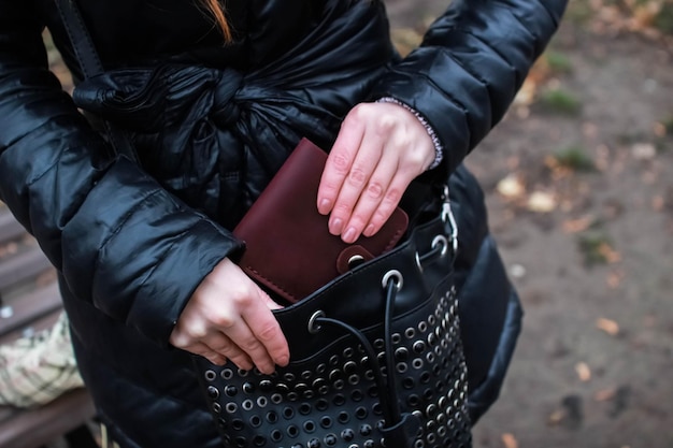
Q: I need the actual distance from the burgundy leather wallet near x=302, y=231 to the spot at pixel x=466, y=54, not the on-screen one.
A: The distance is about 20.7 centimeters.
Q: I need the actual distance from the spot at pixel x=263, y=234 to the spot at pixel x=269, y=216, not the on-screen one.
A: The distance is about 1.5 centimeters.
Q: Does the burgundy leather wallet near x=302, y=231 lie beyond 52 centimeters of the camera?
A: Yes
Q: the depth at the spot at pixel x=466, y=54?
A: Estimated at 104.4 centimeters.
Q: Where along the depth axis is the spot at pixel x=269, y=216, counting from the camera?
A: The camera is 97.0 centimeters from the spot at pixel x=269, y=216.
